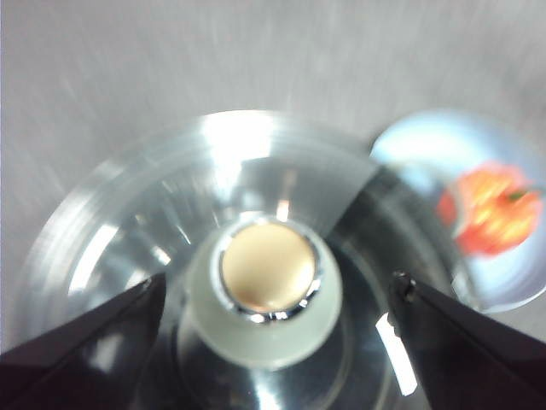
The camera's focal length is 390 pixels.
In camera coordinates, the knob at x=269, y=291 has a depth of fifteen centimetres.
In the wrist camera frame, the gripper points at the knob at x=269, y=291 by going down.
